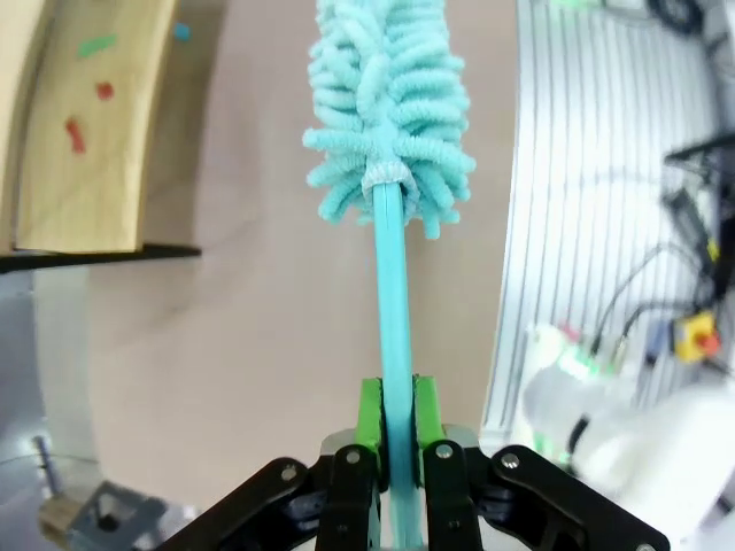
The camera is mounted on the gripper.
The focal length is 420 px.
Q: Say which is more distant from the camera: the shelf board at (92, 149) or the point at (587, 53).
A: The point at (587, 53).
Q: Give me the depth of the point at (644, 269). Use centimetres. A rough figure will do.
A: About 64 centimetres.
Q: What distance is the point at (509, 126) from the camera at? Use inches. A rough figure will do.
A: About 19 inches.
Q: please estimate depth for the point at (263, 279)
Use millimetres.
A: About 523 millimetres.
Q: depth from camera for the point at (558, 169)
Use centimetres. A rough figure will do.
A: About 64 centimetres.
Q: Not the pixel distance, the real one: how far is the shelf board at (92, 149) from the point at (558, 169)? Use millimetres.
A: About 671 millimetres.
